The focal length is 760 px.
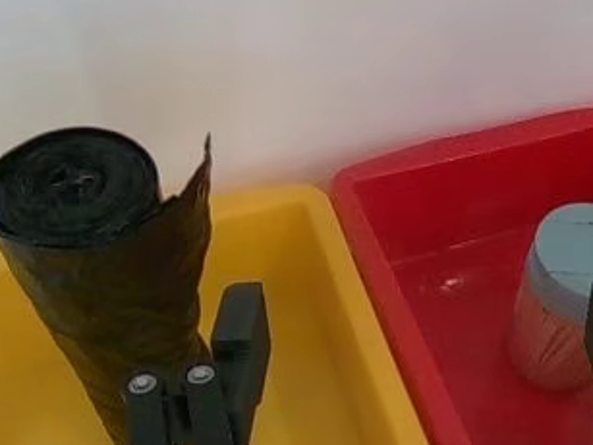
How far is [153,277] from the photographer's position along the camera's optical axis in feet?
0.737

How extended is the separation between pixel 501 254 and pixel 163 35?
0.716ft

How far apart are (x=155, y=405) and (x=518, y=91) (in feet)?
0.921

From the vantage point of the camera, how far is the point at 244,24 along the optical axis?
0.302 metres

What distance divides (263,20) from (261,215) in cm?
8.8

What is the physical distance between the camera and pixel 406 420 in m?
0.270

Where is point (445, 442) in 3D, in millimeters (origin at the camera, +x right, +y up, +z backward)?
(53, -78, -264)

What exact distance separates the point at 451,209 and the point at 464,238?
0.027m

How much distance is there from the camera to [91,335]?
239mm

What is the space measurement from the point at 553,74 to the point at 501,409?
168 mm

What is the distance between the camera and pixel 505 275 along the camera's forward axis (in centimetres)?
40.4

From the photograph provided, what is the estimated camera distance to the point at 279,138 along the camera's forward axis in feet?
1.145

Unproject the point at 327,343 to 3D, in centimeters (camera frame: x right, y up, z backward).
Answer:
(1.6, -5.9, -37.3)

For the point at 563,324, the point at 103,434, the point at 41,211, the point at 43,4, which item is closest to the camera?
the point at 41,211

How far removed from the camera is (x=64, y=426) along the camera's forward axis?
360 millimetres

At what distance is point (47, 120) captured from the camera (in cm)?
30.6

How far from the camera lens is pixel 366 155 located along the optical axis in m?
0.373

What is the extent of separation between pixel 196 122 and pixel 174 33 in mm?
43

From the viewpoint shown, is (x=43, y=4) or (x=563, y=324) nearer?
(x=43, y=4)

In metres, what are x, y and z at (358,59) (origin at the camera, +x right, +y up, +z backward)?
(0.027, 0.071, -0.330)

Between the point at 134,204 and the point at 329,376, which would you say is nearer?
the point at 134,204

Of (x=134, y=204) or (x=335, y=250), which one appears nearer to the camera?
(x=134, y=204)

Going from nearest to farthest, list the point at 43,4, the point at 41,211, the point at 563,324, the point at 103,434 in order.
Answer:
the point at 41,211 → the point at 43,4 → the point at 563,324 → the point at 103,434
